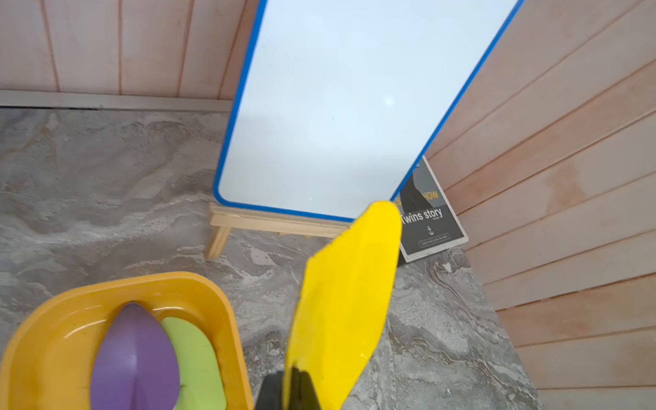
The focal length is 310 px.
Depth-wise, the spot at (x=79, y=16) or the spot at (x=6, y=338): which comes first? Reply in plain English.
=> Between the spot at (x=79, y=16) and the spot at (x=6, y=338), the one closer to the camera is the spot at (x=6, y=338).
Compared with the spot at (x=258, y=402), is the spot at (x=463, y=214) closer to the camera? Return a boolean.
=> false
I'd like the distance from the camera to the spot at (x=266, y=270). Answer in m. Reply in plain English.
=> Relative to the camera, the spot at (x=266, y=270) sits at a depth of 0.376 meters.
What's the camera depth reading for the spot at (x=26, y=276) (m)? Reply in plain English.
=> The spot at (x=26, y=276) sits 0.240 meters from the camera.
